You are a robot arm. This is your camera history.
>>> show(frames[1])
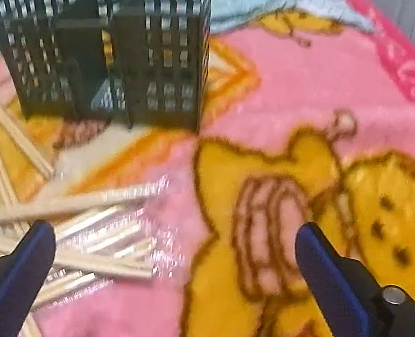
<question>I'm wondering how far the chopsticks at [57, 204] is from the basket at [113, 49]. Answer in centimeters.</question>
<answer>11.8</answer>
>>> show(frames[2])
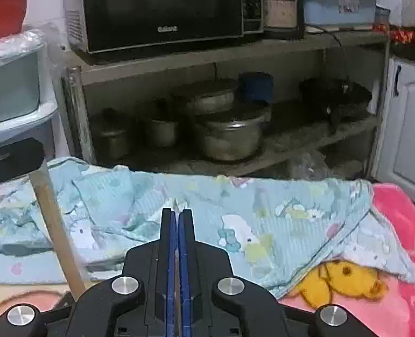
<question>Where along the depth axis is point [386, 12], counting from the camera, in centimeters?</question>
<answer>115.1</answer>
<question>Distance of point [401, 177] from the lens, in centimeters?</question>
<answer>128.7</answer>
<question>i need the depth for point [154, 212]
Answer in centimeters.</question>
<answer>48.6</answer>
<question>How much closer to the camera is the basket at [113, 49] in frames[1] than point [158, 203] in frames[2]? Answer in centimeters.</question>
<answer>28.5</answer>
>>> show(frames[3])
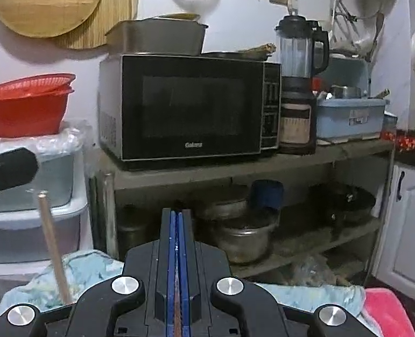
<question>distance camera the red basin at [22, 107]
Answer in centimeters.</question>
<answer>67.4</answer>
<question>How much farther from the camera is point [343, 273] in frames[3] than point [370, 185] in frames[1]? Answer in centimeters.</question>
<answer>108.2</answer>
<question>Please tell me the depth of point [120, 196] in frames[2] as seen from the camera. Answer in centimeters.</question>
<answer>54.3</answer>
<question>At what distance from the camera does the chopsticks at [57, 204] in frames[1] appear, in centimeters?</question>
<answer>20.8</answer>
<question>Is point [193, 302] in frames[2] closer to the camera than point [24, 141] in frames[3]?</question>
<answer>yes</answer>
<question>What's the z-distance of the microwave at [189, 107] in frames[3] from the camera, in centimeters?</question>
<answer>81.5</answer>
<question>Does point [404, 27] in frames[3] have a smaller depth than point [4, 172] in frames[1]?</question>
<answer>no</answer>
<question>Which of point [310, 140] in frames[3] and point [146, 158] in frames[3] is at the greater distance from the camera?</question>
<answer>point [310, 140] in frames[3]</answer>
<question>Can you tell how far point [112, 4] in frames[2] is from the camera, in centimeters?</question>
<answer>61.7</answer>
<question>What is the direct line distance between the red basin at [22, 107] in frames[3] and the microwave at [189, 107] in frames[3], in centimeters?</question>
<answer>40.8</answer>
